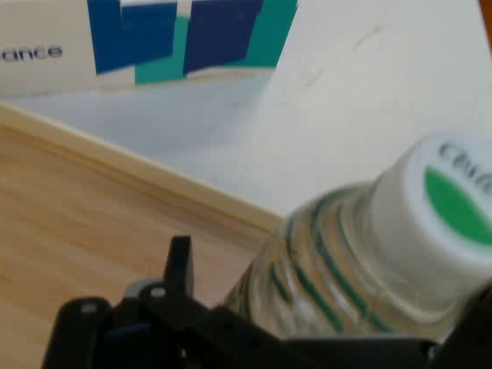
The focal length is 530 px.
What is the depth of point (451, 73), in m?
0.378
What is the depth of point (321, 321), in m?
0.150
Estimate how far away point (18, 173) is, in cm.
30.5
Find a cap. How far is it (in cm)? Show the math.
Position in the image: (432, 200)
Endpoints: (431, 136), (431, 301)
Size in the image = 301 - 136 = 165 px
True size ≈ 3.8 cm
Depth = focal length · true size / size in the image = 530 · 3.8 / 165 = 12.2 cm
